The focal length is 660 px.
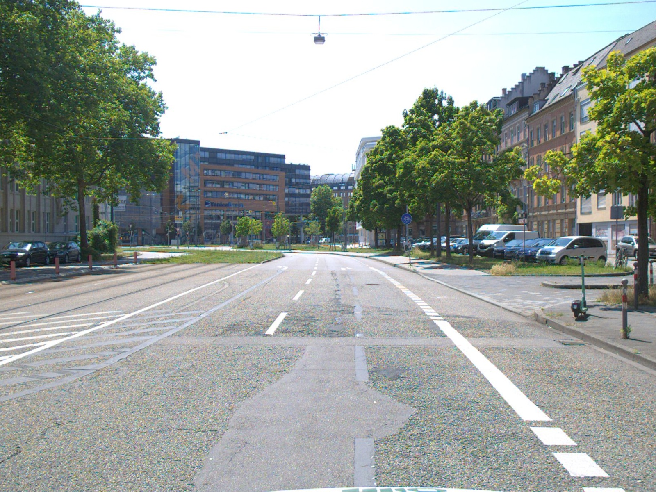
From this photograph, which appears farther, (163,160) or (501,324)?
(163,160)

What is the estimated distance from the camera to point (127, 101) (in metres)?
48.8

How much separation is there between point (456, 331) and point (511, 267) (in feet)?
62.0

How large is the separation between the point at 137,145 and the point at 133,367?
48793 millimetres

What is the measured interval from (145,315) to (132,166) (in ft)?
126

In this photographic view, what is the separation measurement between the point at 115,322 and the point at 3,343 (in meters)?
2.56

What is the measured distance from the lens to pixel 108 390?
22.1 ft

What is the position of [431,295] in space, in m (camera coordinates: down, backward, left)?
(1.31, -18.11, -2.85)

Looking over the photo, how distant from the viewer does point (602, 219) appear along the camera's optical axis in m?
57.5

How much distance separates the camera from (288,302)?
15.6 meters

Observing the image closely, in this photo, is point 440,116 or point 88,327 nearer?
point 88,327

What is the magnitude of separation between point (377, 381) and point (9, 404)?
11.8 feet

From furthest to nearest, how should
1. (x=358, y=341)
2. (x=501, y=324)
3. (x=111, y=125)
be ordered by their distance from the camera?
1. (x=111, y=125)
2. (x=501, y=324)
3. (x=358, y=341)

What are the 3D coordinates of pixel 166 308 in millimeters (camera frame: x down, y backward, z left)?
(1282, -14566, 3495)

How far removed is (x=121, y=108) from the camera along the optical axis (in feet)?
132

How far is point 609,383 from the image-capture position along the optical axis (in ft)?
23.7

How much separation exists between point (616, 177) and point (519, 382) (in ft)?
29.7

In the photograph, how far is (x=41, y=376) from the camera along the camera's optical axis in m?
7.42

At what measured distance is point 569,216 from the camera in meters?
65.2

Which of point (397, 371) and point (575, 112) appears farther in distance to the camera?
point (575, 112)

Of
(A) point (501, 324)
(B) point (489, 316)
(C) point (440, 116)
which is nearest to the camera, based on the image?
(A) point (501, 324)

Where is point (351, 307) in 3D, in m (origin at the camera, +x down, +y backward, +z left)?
(1.31, -14.71, -0.52)

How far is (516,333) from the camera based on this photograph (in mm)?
11197
